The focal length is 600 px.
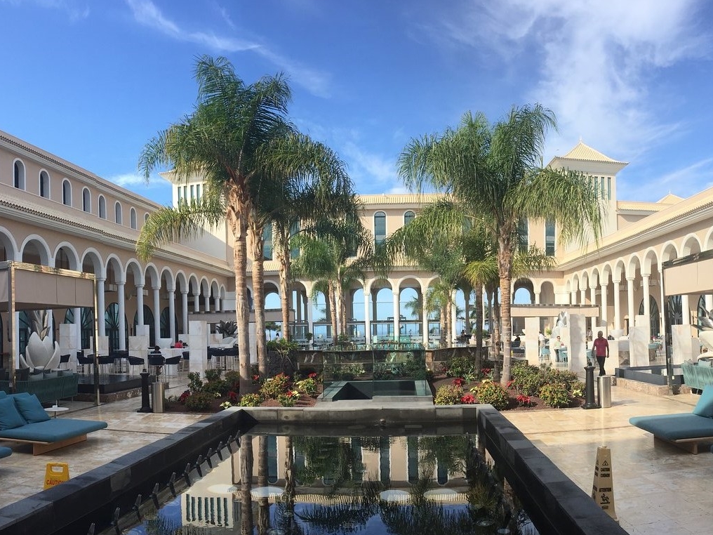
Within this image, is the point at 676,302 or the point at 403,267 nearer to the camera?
the point at 676,302

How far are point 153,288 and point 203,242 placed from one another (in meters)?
16.1

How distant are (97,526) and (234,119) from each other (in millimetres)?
9208

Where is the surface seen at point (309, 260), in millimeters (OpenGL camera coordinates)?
(-1966, 310, -25380)

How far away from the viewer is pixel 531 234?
150 ft

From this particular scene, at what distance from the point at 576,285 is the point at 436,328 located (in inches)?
392

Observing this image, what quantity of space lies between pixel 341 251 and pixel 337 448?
16262 mm

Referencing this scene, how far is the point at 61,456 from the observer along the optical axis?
27.5 ft

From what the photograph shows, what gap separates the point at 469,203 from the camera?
13843mm

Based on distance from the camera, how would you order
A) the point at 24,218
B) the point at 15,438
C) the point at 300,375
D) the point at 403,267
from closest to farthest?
the point at 15,438 < the point at 300,375 < the point at 24,218 < the point at 403,267

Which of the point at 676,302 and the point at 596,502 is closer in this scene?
the point at 596,502

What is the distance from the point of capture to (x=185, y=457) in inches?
327

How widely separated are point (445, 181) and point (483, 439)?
5910mm

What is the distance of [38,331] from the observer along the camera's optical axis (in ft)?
54.8

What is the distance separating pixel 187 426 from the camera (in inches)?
377

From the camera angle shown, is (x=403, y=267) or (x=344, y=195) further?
(x=403, y=267)

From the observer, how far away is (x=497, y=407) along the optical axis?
1178 centimetres

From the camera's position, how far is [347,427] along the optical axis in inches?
421

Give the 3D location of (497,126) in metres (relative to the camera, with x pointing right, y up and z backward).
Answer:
(3.23, 3.23, -13.75)

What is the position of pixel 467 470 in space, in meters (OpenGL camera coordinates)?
(1.45, -2.67, -7.89)

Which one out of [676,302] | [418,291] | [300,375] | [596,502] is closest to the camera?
[596,502]

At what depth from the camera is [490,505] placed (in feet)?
21.2

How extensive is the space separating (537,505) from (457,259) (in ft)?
43.1
